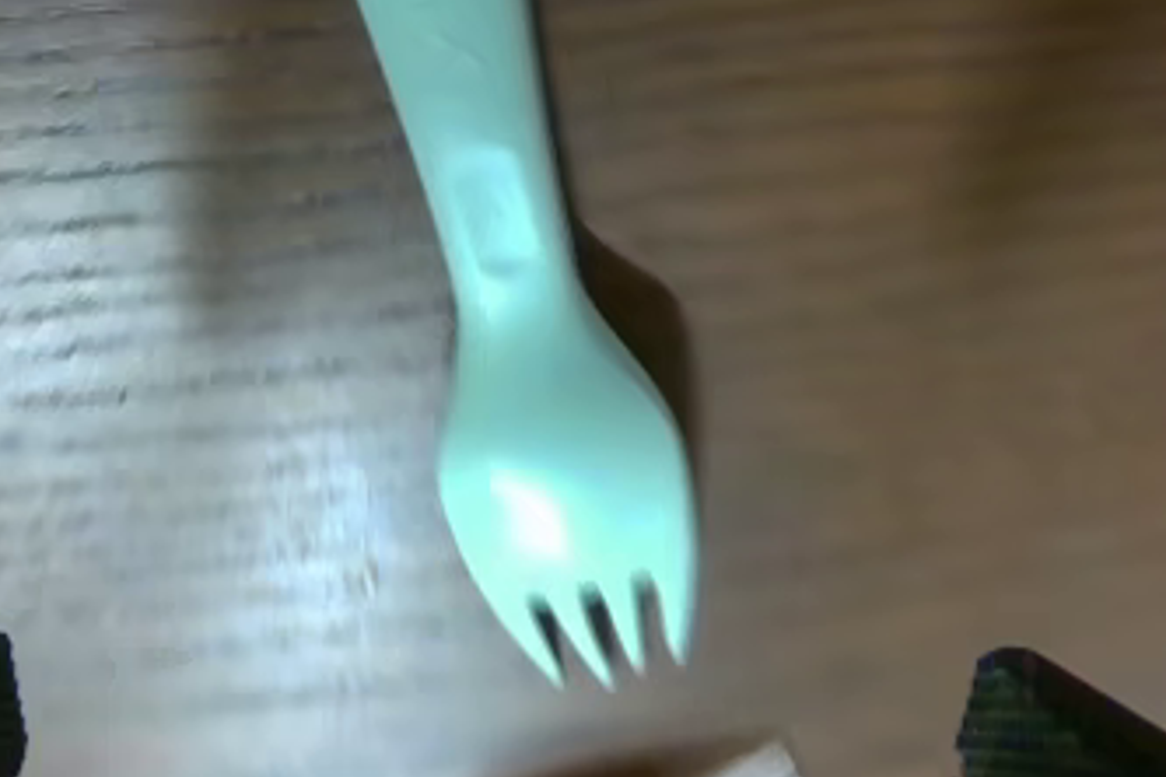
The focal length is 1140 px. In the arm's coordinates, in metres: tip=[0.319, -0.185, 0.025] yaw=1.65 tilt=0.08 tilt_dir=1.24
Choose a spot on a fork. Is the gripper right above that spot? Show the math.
Fork: at (565, 477)
Going straight down, the gripper lands at: (459, 520)
Error right in the picture ≈ 0.011 m
Error up in the picture ≈ 0.006 m
Picture right, in the arm's axes = (cos(yaw), sin(yaw)) = (cos(1.65), sin(1.65)) = (-0.079, 0.997)
Picture up, in the arm's axes = (-sin(yaw), cos(yaw)) = (-0.997, -0.079)
Move = error right * picture right + error up * picture up = 0.011 * (-0.079, 0.997) + 0.006 * (-0.997, -0.079) = (-0.007, 0.010) m
Target = tip + move = (0.319, -0.185) + (-0.007, 0.010) = (0.312, -0.175) m
Length of the move = sqrt((-0.007)^2 + 0.010^2) = 0.012 m
Lined up (within 0.02 m)? 0.012 < 0.02, so yes
